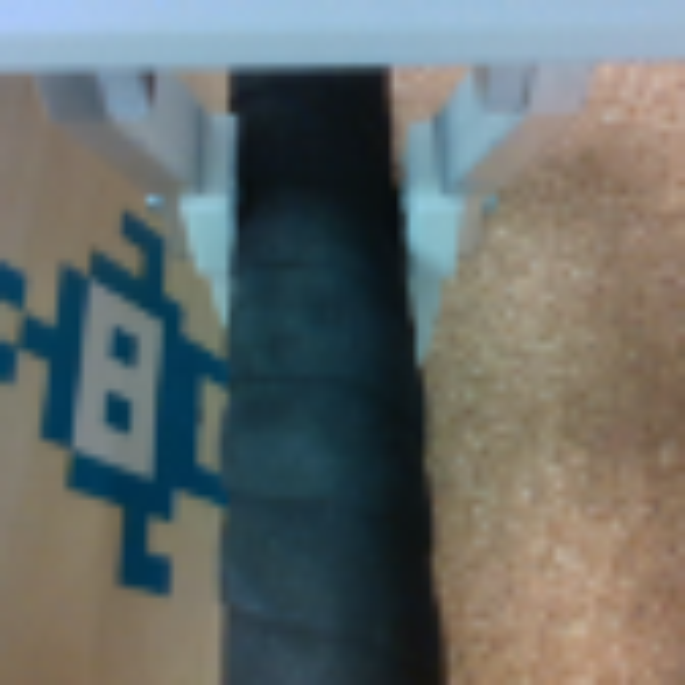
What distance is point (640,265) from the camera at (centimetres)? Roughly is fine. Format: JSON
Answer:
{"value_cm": 27}
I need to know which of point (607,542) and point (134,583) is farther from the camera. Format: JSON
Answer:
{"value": "point (607,542)"}
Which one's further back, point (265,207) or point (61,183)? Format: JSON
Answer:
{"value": "point (61,183)"}
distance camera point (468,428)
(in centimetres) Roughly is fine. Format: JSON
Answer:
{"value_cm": 28}
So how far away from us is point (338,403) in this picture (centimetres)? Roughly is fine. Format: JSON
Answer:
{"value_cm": 13}
